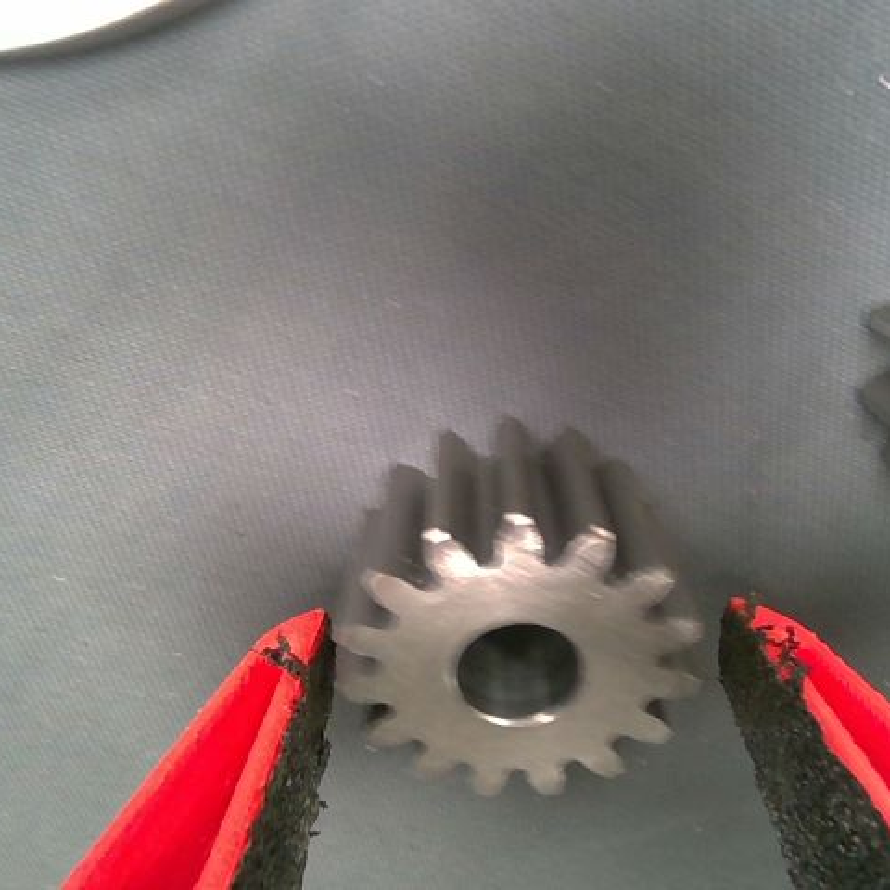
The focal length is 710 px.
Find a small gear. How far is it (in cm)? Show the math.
Position in the image: (507, 649)
Edges: (474, 787), (586, 441)
Span in pixels = sqrt((586 - 474)**2 + (787 - 441)**2) = 364 px
True span ~ 4.7 cm
Distance = focal length * true span / span in pixels = 710 * 4.7 / 364 = 9.2 cm
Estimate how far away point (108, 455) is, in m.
0.097
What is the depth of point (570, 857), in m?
0.136
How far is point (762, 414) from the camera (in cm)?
9.4
